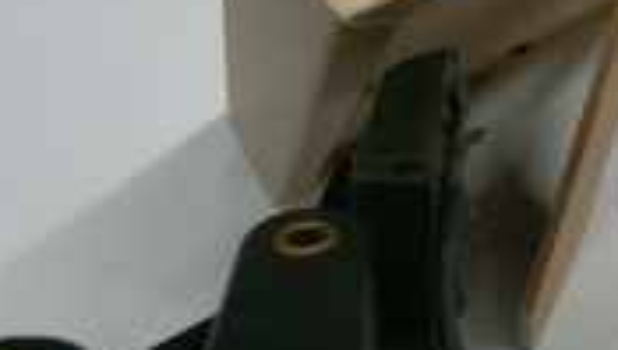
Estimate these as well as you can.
the camera and pixel [15, 132] less than 5 in apart? Yes or no?
No.
the camera and pixel [616, 68] less than 3.2 in apart? Yes or no?
No.
the camera and pixel [354, 107] less than 3.3 in apart? Yes or no?
No.
the camera and pixel [527, 249] less than 9.3 in apart? Yes or no?
Yes.
